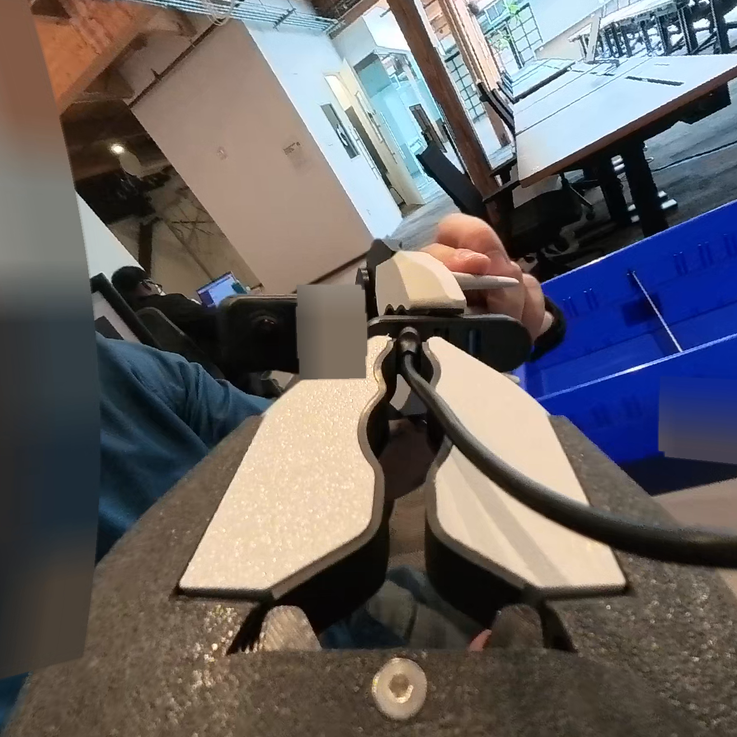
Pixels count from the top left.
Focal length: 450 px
1. Please report the distance between the lens and the spot at [133, 442]. Reply in plain English.
From where the picture was taken, the spot at [133, 442] is about 0.43 m away.
2. Please report the distance between the lens and the spot at [483, 510]. Reply in plain English.
From where the picture was taken, the spot at [483, 510] is about 0.07 m away.
3. Please report the distance between the lens and the blue bin at [603, 391]. Reply in plain English.
From where the picture was taken, the blue bin at [603, 391] is about 0.32 m away.
4. Please report the distance between the lens and the spot at [515, 293]. Reply in plain English.
From where the picture was taken, the spot at [515, 293] is about 0.23 m away.
5. Please report the distance between the lens and the spot at [466, 142]. Reply in plain English.
From where the picture was taken, the spot at [466, 142] is about 3.65 m away.
